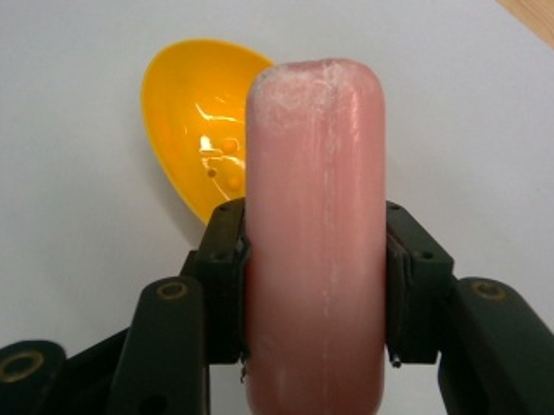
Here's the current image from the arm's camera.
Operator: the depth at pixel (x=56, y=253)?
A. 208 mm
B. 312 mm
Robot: A. 208 mm
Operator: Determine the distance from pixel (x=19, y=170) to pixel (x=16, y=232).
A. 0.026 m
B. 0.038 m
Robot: B. 0.038 m
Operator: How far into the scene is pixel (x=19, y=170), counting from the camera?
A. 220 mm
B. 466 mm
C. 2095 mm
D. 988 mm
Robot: A. 220 mm
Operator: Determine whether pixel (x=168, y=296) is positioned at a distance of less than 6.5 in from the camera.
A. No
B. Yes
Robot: B. Yes
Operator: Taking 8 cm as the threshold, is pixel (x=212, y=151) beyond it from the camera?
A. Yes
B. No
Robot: A. Yes
